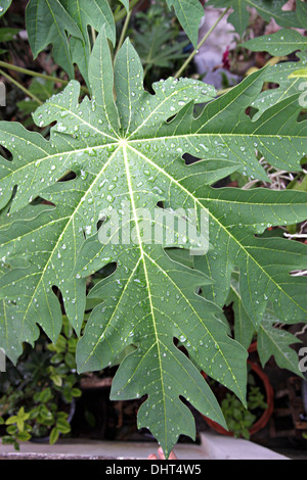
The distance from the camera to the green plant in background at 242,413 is 1.239 m.
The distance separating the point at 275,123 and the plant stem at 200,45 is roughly 0.313 m.
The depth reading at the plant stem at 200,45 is 0.963 m.
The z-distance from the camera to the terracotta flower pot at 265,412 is 1.264 m.
